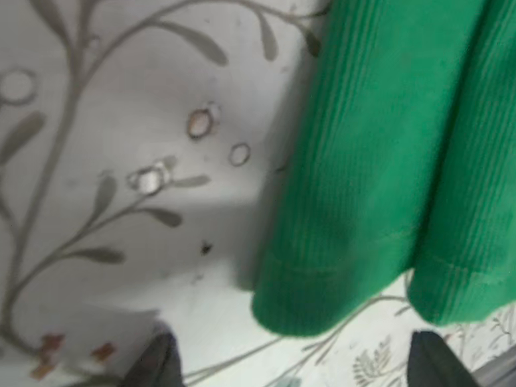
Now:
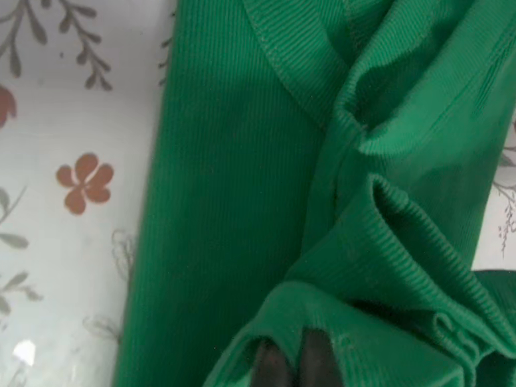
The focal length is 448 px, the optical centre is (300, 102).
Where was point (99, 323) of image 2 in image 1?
out of view
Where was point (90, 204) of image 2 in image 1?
out of view
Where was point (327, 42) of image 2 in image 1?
out of view
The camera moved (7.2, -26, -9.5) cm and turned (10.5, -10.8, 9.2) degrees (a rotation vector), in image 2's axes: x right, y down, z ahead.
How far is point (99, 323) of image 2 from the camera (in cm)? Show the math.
Match in image 1: out of view, so can't triangulate
Depth by eye ≈ 14.5 cm
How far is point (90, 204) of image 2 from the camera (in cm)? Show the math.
Match in image 1: out of view, so can't triangulate
Depth by eye ≈ 13.9 cm
